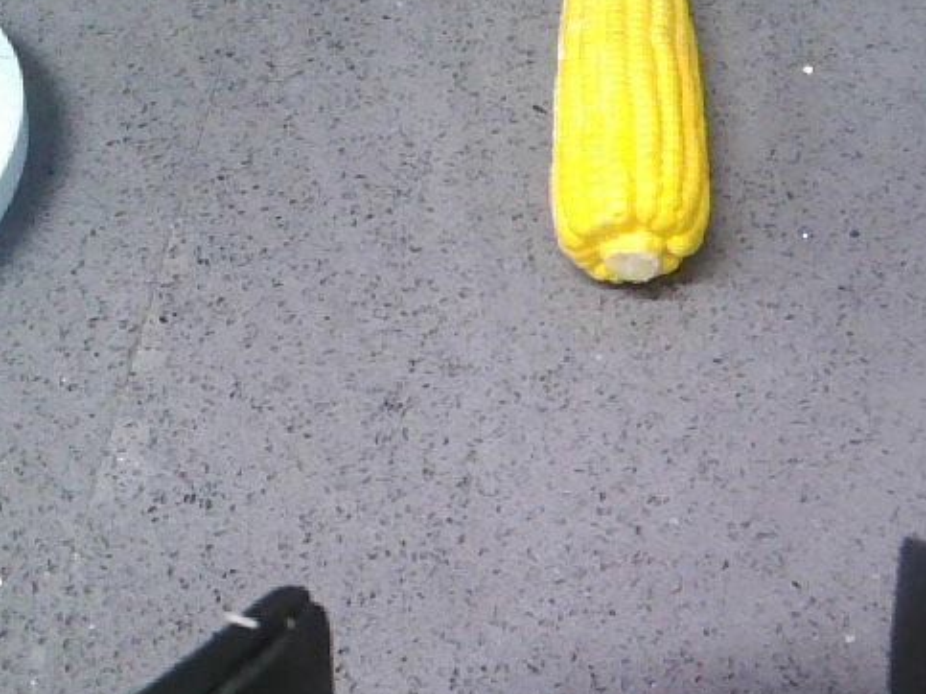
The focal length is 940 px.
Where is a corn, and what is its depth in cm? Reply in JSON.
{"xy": [629, 171], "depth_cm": 29.2}
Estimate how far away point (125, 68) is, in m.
0.367
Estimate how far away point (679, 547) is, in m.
0.277
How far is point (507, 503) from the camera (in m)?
0.283
